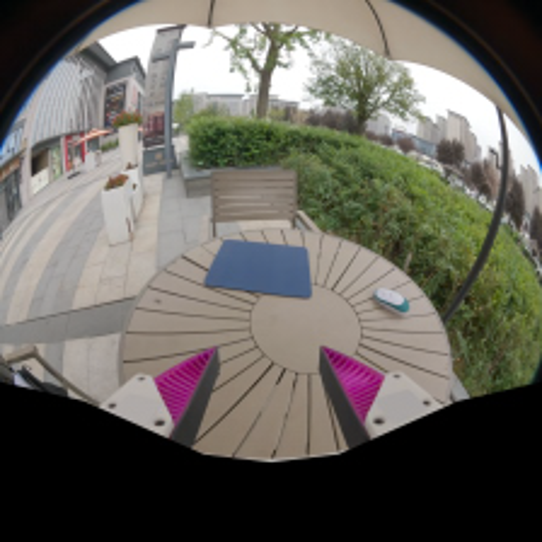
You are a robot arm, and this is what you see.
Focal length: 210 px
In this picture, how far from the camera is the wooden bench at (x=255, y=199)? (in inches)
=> 43.2 inches or so.
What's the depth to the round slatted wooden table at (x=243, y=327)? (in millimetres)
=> 402 millimetres, roughly.
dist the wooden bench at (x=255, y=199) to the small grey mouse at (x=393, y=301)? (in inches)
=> My estimate is 34.6 inches.
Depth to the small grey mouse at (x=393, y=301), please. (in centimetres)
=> The small grey mouse at (x=393, y=301) sits about 45.2 centimetres away.
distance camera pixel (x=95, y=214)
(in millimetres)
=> 2377 millimetres.
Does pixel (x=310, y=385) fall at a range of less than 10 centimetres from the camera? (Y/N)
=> N
